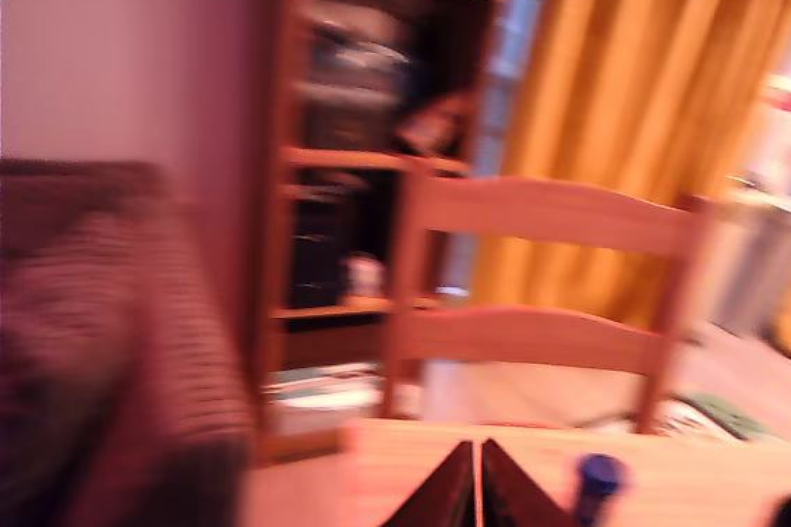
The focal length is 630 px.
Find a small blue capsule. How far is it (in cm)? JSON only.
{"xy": [600, 487], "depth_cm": 39.2}
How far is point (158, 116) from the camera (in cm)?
118.0
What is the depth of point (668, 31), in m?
1.536
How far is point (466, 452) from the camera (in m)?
0.122
